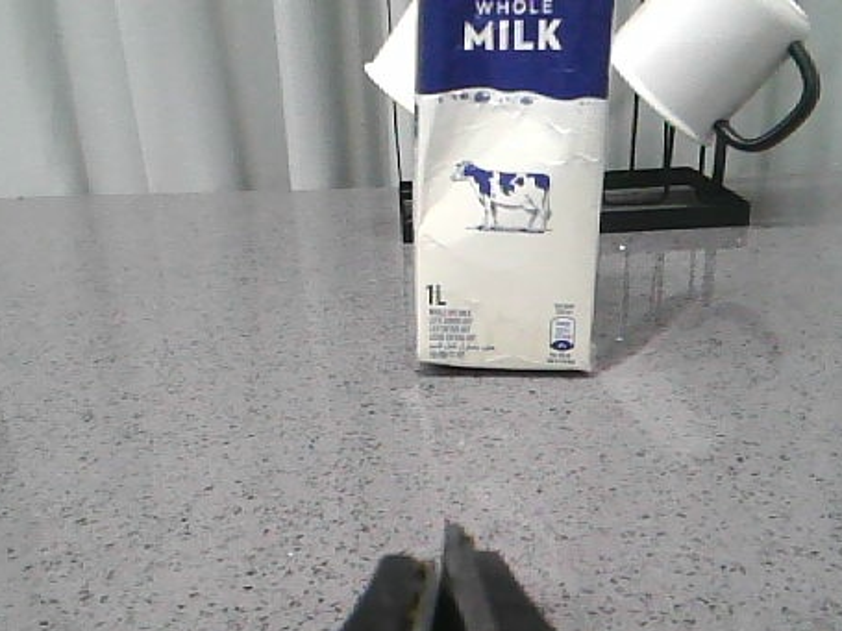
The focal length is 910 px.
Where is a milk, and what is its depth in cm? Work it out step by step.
Pixel: (511, 102)
Opposite edges: (416, 181), (601, 186)
Size in the image = √((601 - 416)² + (186 - 181)²) = 185 px
Physical size ≈ 7.1 cm
Depth = focal length · physical size / size in the image = 910 · 7.1 / 185 = 34.9 cm
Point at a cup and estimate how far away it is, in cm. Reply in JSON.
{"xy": [696, 56], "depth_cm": 51.9}
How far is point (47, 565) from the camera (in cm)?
27.1
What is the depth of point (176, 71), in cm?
71.5
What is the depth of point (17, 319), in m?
0.48
